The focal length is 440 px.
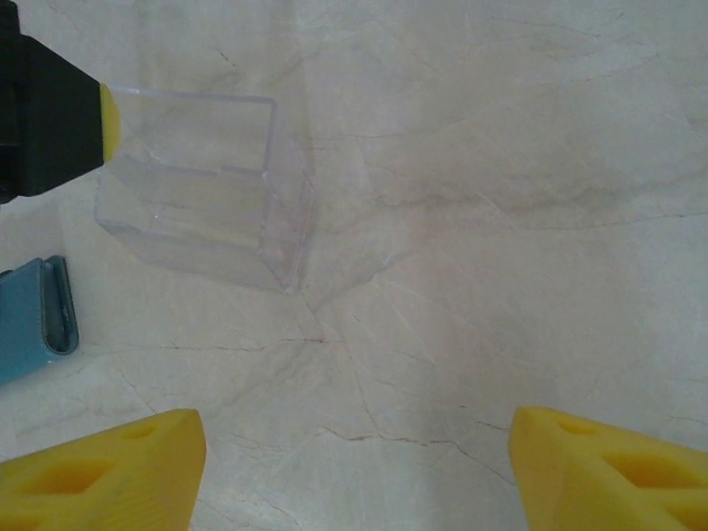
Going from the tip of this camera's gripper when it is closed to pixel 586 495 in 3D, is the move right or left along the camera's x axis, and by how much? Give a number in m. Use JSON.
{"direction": "right", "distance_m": 0.034}

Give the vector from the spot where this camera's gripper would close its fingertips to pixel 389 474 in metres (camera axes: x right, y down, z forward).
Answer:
(0.019, 0.068, 0.122)

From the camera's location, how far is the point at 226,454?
9.64 inches

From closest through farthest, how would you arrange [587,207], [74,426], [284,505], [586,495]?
[586,495] < [587,207] < [284,505] < [74,426]

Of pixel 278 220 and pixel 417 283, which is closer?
pixel 417 283

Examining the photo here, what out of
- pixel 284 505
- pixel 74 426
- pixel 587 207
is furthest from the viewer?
pixel 74 426

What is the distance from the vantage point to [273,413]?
0.239m

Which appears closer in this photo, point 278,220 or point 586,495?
point 586,495

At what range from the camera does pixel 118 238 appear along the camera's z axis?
0.295 m

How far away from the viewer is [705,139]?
0.637 ft

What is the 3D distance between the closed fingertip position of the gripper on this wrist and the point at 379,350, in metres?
0.134

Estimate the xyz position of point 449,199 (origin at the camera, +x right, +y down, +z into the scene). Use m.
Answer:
(0.053, -0.035, 0.227)

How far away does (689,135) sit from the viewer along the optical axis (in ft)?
0.644

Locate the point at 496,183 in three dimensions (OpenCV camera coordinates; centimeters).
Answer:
(7.5, -4.3, 22.1)

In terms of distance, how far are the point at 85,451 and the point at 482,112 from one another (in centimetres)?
22.4

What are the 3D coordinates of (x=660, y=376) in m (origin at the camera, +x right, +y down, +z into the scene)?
(0.135, 0.047, 0.186)

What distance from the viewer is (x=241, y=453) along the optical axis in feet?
0.794

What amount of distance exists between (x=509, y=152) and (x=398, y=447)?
0.522 feet

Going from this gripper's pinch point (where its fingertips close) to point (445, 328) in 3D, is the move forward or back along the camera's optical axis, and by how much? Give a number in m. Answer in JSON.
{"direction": "forward", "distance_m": 0.125}

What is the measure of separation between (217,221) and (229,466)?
0.144 m

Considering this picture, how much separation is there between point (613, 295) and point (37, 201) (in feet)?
1.263

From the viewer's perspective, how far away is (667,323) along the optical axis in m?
0.188

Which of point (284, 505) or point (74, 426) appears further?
point (74, 426)

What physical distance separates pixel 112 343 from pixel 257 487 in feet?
0.442

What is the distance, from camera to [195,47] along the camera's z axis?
30.0 centimetres

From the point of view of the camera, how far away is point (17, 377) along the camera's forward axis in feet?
0.944

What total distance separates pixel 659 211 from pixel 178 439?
8.48 inches
